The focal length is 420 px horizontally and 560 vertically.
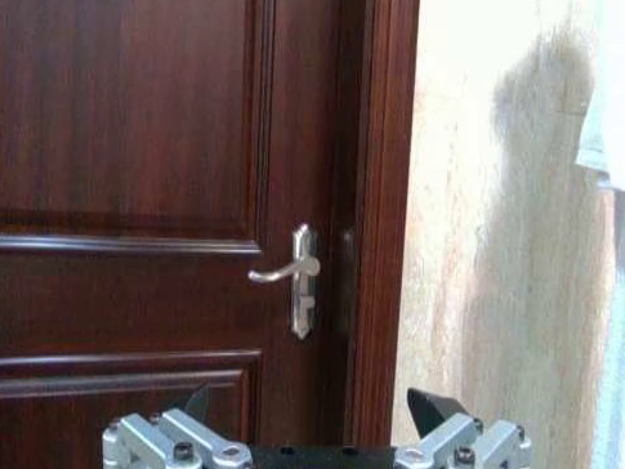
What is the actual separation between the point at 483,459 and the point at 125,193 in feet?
1.941

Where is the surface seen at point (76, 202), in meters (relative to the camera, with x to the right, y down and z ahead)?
(-0.345, -0.035, 0.600)

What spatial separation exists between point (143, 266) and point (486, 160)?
55.8 centimetres

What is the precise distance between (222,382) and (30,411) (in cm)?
28.8

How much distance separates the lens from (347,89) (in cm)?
67.3

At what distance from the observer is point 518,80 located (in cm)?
70.8

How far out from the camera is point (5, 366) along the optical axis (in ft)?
1.918

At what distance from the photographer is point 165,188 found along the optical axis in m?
0.639

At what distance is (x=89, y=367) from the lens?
623mm

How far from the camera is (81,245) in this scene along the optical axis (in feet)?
1.990

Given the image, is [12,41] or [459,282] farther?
[459,282]

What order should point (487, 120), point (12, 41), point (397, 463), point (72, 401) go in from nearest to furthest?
point (397, 463) < point (12, 41) < point (72, 401) < point (487, 120)

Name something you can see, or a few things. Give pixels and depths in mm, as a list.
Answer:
- dark wooden door (116, 205): 618 mm

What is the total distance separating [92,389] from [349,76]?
21.25 inches

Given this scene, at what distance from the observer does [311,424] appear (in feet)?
2.449

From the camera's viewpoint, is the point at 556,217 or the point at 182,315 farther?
the point at 556,217

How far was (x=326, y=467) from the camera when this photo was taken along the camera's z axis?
143 mm

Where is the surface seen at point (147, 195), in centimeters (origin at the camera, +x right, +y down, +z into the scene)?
(-25.1, -4.5, 63.2)
